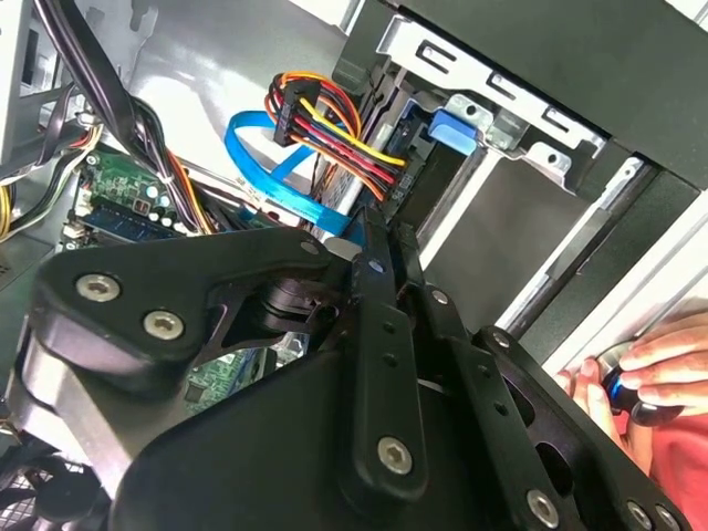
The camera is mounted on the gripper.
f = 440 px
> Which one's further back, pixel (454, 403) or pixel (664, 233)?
pixel (664, 233)
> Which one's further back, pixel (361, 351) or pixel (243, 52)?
pixel (243, 52)
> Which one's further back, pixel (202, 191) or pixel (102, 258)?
pixel (202, 191)
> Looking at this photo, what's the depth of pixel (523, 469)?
approximately 7.3 cm
